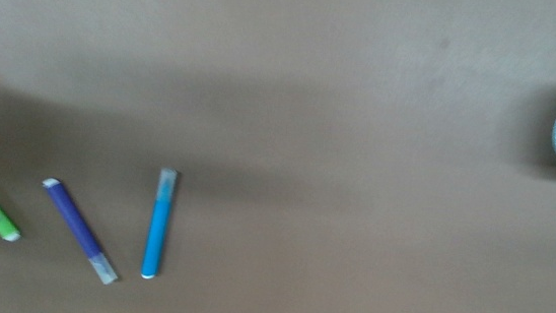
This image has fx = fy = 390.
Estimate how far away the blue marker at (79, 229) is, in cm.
43.5
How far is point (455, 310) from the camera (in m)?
0.44
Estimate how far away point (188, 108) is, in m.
0.40
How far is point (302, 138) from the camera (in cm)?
40.1
